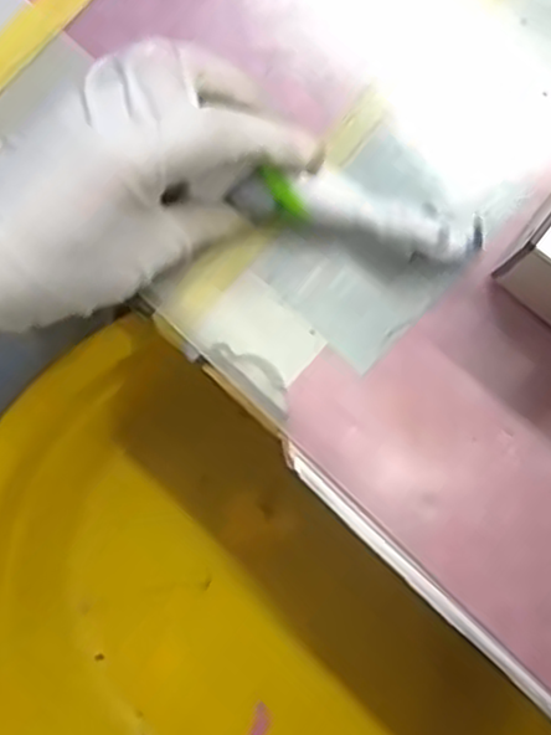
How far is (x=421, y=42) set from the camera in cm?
37.7

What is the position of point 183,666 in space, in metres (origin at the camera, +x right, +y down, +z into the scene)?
(-0.048, 0.156, 0.520)

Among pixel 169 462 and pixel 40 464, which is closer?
pixel 40 464

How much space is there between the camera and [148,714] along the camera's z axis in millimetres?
522

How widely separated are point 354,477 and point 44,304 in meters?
0.140

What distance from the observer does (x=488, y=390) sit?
14.67 inches

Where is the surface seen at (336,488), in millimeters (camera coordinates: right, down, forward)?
(26, 48, 375)

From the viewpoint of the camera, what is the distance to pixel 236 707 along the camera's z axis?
20.36 inches

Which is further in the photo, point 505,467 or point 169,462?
point 169,462

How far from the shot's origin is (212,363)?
1.262 feet

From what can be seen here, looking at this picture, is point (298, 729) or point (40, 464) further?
point (298, 729)

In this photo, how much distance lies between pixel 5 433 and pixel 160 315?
0.300ft

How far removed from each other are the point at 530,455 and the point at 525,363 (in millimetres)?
37

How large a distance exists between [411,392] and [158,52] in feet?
0.559

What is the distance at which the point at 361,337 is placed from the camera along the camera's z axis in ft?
1.233

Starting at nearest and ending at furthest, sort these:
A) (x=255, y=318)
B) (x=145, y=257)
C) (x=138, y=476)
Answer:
(x=145, y=257), (x=255, y=318), (x=138, y=476)

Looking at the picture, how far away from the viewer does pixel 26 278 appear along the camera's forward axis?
1.059 ft

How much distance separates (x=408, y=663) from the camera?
498mm

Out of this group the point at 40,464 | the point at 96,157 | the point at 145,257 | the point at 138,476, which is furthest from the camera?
the point at 138,476

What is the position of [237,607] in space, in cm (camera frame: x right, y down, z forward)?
(-1.9, 12.7, 51.7)

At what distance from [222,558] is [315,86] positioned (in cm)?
26.7

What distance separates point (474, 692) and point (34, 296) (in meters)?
0.310

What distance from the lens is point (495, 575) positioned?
1.226ft
